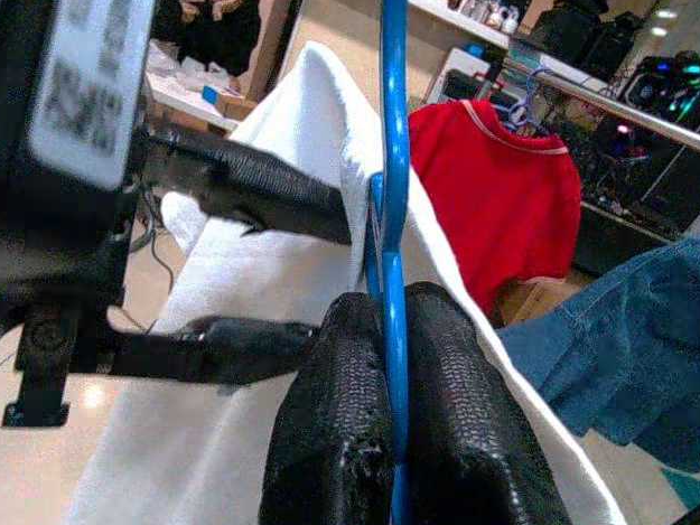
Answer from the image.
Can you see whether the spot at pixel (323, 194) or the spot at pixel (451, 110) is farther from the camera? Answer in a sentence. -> Comparing how far the spot at pixel (323, 194) and the spot at pixel (451, 110) are from the camera, the farther is the spot at pixel (451, 110).
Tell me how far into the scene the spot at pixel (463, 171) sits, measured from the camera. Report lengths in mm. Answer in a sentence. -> The spot at pixel (463, 171) sits 846 mm from the camera.
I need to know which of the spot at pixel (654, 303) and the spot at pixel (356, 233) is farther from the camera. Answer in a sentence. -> Out of the spot at pixel (654, 303) and the spot at pixel (356, 233), the one further from the camera is the spot at pixel (654, 303).
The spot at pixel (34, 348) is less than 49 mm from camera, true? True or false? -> false
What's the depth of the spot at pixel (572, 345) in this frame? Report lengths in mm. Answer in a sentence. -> The spot at pixel (572, 345) appears at a camera distance of 670 mm.
